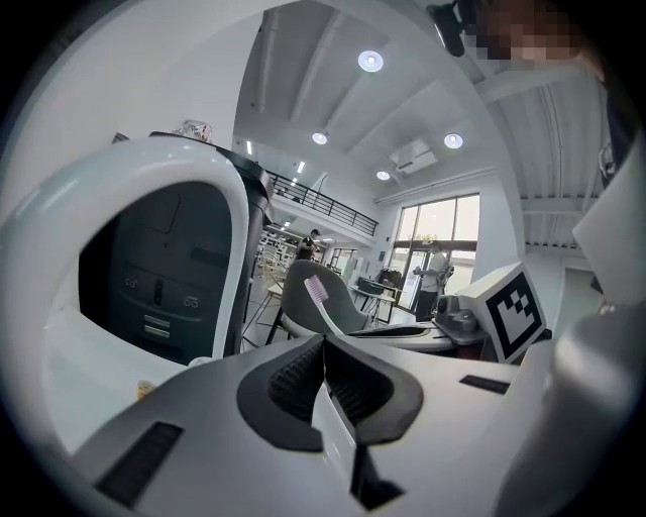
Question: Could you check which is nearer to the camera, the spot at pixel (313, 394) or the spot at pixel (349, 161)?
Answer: the spot at pixel (313, 394)

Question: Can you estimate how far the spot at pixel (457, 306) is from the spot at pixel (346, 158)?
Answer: around 6.60 m

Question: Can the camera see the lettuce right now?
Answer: no

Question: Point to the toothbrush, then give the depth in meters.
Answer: (320, 296), 0.17 m

